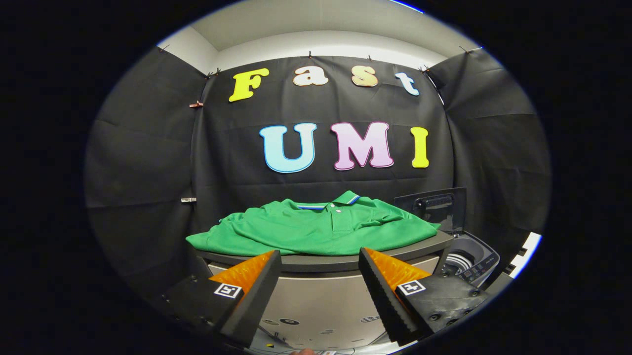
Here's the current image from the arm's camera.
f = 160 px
**Tell me how far into the scene the surface at x=442, y=160 sits, measured from the camera.**
90.5 cm

**From the camera, how far is the grey table located at x=321, y=263?**
19.0 cm

**Tell me the distance from the viewpoint to the green polo shirt located at x=316, y=229.**
26.4 cm

**Report the depth value at the surface at x=260, y=134.**
84.2 cm

**Distance of the surface at x=416, y=106 from the lens?**
87.6 cm

